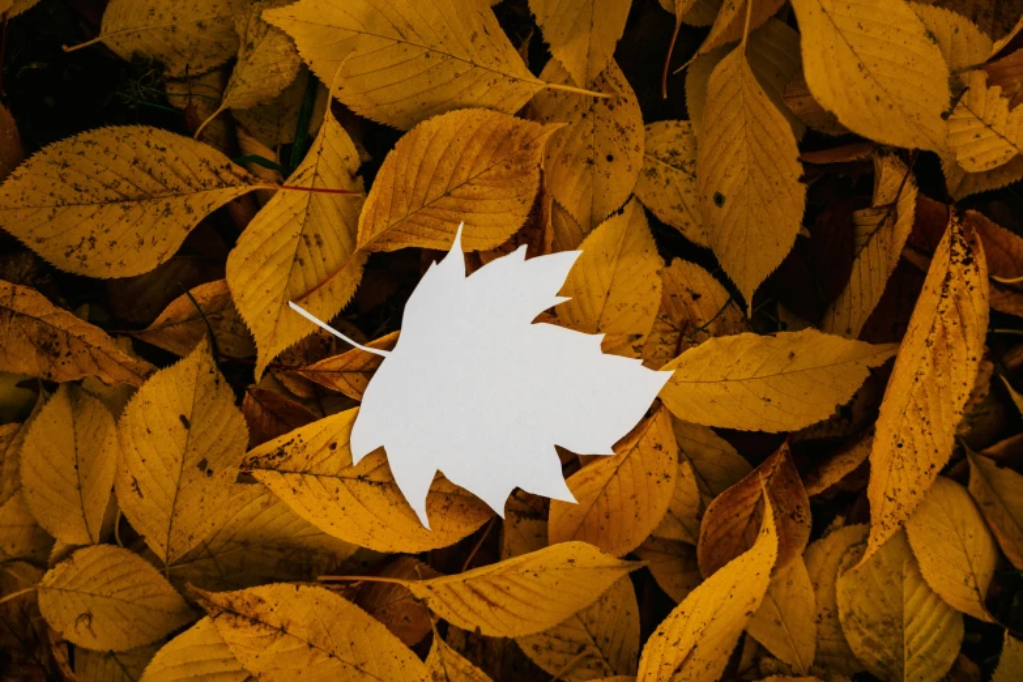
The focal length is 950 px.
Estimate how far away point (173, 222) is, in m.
0.309
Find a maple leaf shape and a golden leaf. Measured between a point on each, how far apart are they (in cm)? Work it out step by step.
Maple leaf shape: pixel (494, 384), depth ≈ 30.0 cm
Golden leaf: pixel (928, 383), depth ≈ 30.7 cm
Difference in the image plane ≈ 14.0 cm
Depth difference = 30.7 - 30.0 = 0.7 cm
Distance = √(difference in the image plane² + depth difference²) = √(14.0² + 0.7²) = 14.0 cm
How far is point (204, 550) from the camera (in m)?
0.319
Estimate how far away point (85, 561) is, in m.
0.310
